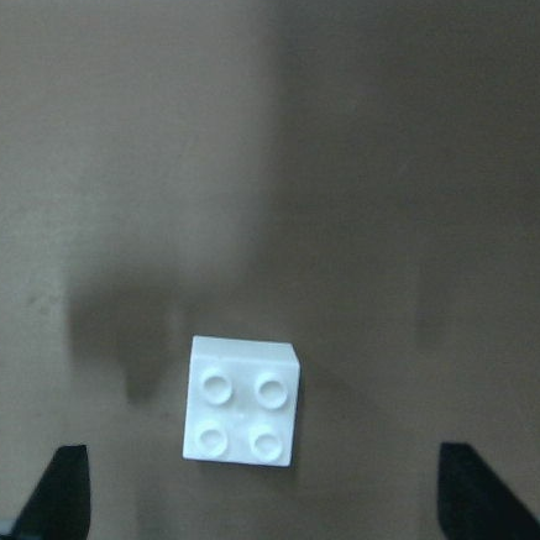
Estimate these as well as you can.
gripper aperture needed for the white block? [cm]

Something like 3.1 centimeters.

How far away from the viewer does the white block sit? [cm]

The white block sits about 16.7 centimeters away.

